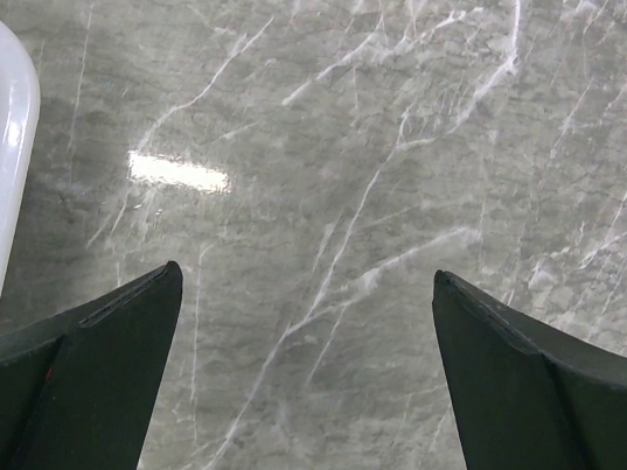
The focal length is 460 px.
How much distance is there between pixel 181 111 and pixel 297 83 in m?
0.077

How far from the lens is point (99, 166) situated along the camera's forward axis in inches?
10.81

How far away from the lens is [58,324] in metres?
0.096

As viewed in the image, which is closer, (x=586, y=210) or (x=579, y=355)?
(x=579, y=355)

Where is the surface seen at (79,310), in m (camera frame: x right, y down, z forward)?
(-0.053, 0.017, 0.105)

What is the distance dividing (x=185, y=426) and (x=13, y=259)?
14.2 cm

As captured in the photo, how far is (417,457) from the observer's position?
322 mm

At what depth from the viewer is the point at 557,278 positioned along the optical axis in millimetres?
345

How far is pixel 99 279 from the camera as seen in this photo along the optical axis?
0.276 m

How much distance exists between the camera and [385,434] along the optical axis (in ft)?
1.038

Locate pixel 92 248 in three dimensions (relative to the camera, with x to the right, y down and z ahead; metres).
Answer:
(-0.132, 0.008, 0.275)

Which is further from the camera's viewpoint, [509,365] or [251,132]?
[251,132]

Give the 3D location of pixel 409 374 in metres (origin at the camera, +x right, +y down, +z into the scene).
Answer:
(0.067, 0.098, 0.319)

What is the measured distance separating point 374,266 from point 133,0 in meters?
0.227

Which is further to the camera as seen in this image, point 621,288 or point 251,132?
point 621,288

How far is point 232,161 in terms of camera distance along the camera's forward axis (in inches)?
11.47

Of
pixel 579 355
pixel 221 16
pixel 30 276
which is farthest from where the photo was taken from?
pixel 221 16

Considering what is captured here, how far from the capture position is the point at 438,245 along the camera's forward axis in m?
0.323

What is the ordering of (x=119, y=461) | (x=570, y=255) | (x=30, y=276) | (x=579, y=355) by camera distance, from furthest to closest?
(x=570, y=255), (x=30, y=276), (x=119, y=461), (x=579, y=355)

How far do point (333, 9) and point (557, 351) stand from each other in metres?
0.284

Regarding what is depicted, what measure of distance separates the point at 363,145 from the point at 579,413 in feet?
0.856

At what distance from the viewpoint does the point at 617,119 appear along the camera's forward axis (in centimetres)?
35.6

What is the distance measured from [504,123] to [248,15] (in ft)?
0.651
